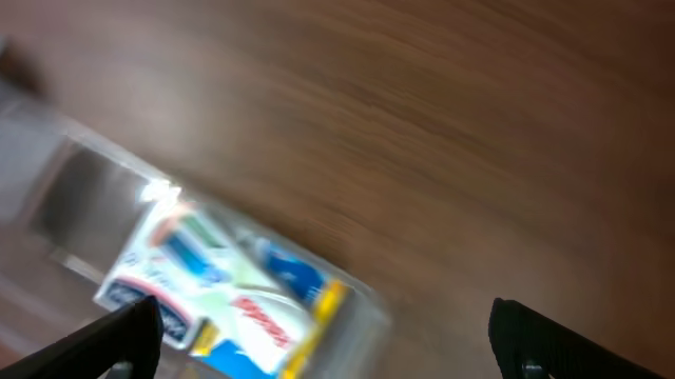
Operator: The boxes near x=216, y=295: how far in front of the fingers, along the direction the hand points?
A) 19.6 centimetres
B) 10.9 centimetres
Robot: B) 10.9 centimetres
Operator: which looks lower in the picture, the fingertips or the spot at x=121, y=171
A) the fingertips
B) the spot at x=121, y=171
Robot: A) the fingertips
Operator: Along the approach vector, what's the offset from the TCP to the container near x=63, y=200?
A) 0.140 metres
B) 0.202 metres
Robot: B) 0.202 metres
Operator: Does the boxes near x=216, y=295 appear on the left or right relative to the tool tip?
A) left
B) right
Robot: A) left
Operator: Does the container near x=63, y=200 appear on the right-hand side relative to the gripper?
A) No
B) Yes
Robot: A) No
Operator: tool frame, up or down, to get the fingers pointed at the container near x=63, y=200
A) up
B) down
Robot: B) down
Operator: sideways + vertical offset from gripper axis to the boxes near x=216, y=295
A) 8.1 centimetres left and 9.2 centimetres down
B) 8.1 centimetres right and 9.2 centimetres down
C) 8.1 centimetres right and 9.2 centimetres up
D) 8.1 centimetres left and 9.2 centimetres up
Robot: A) 8.1 centimetres left and 9.2 centimetres down
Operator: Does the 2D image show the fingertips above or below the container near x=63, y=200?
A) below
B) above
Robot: A) below
